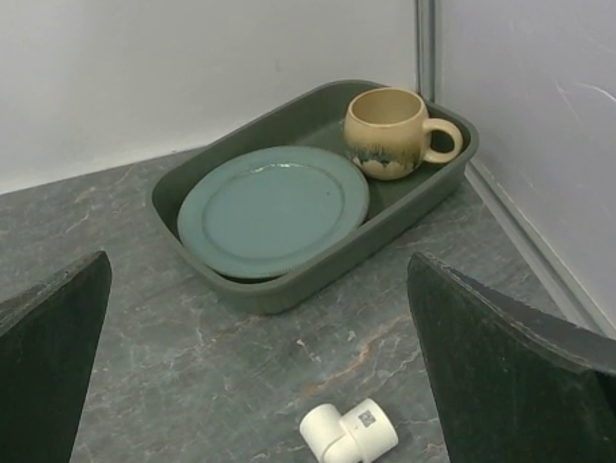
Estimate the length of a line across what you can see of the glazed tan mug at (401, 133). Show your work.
Actual size ≈ 10.6 cm
Opposite edges: (386, 87), (413, 169)
Size in the image = sqrt((413 - 386)^2 + (169 - 87)^2) = 86 px
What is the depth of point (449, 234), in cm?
55.3
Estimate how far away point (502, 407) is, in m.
0.09
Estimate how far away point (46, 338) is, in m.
0.11
